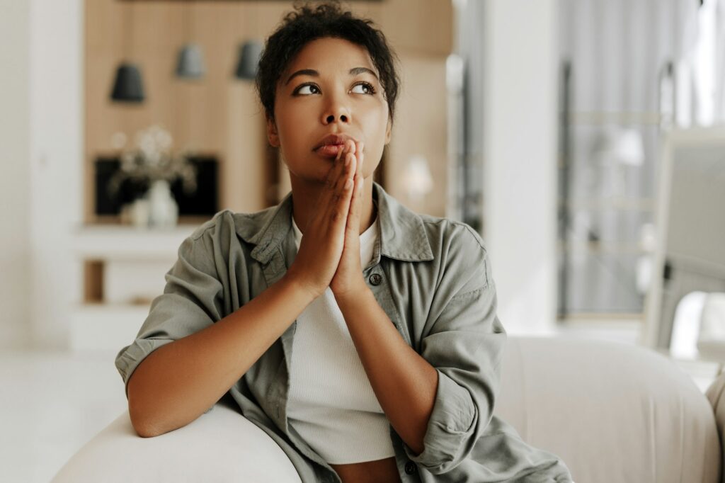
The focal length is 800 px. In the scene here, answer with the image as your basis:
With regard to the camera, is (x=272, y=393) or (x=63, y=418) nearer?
(x=272, y=393)

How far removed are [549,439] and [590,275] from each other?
5959 mm

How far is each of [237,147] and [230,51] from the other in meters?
0.90

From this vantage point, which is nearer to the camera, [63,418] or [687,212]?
[687,212]

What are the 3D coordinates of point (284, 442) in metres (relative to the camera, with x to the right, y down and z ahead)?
(-0.11, 0.29, 1.14)

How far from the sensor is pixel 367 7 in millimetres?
7281

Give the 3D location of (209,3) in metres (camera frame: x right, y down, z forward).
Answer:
(-1.43, -2.23, 7.46)

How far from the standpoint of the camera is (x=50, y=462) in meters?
2.82

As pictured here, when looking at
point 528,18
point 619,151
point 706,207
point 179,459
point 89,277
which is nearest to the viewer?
point 179,459

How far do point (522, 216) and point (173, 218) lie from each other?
2.37m

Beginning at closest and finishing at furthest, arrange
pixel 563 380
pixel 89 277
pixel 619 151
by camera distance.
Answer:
1. pixel 563 380
2. pixel 89 277
3. pixel 619 151

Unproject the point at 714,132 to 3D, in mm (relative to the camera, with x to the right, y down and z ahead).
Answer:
(1260, -389, 2850)

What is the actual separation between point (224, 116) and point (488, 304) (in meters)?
6.59

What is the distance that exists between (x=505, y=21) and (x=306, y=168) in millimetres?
3983

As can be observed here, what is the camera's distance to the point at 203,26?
24.5ft

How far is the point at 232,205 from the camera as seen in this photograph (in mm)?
7586

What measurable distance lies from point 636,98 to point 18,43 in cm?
512

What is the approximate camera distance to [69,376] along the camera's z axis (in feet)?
14.6

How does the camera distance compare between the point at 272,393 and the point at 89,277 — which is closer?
the point at 272,393

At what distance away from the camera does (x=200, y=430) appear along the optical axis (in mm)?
1047

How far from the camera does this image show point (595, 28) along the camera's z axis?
7227mm

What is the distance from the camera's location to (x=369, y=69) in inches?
44.7

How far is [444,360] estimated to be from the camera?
3.57 ft
